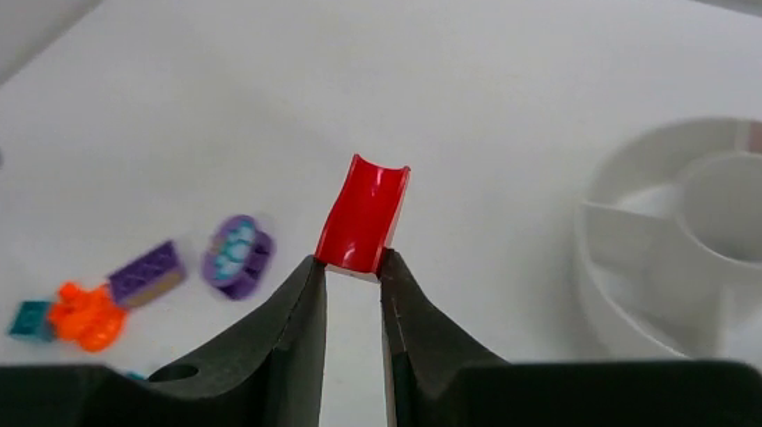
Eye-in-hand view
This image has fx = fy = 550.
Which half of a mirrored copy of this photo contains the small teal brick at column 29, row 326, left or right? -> Right.
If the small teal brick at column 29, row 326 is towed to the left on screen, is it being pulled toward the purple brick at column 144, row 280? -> No.
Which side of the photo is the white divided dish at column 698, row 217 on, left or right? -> Right.
